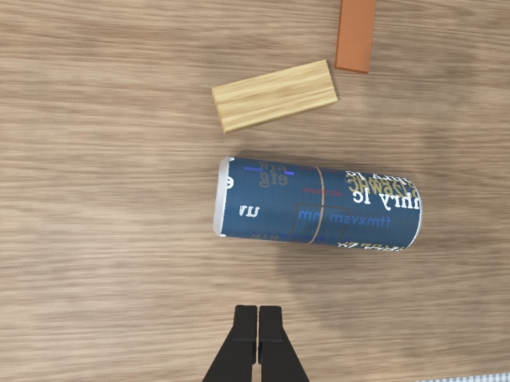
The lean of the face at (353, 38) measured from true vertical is 90°.
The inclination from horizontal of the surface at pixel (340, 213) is 6°.
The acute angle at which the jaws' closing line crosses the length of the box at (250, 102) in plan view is 18°.
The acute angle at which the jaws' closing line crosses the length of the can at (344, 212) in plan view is 5°.
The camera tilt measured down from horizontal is 82°.
